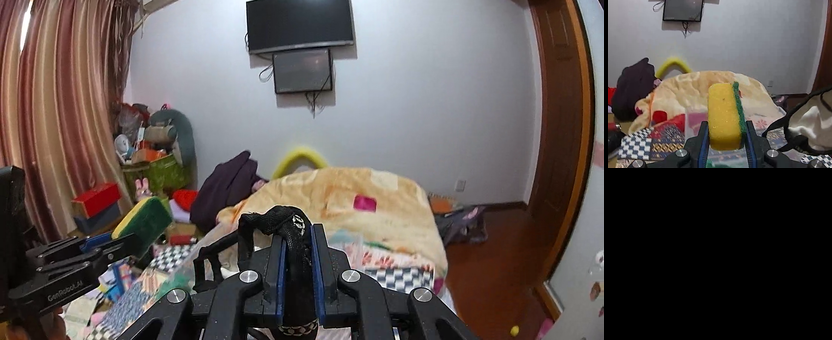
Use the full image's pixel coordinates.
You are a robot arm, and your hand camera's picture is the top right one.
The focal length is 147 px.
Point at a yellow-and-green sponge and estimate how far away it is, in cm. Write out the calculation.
Pixel: (726, 116)
Edges: (708, 118), (744, 115)
Size in the image = √((744 − 708)² + (118 − 115)²) = 36 px
True size ≈ 2.9 cm
Distance = focal length × true size / size in the image = 147 × 2.9 / 36 = 11.8 cm
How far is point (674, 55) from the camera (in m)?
1.49
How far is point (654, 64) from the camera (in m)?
1.45
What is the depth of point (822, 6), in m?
1.75
